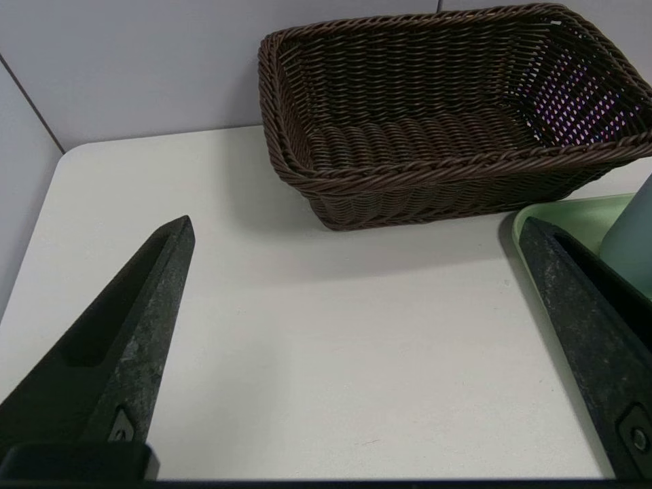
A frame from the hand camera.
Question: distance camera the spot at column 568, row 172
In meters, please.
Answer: ~0.330 meters

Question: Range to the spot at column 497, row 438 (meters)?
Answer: ~0.286 meters

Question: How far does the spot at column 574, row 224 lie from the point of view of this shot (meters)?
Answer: ~0.381 meters

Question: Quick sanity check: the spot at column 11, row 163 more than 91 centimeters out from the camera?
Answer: no

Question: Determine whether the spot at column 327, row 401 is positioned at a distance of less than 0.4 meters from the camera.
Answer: yes

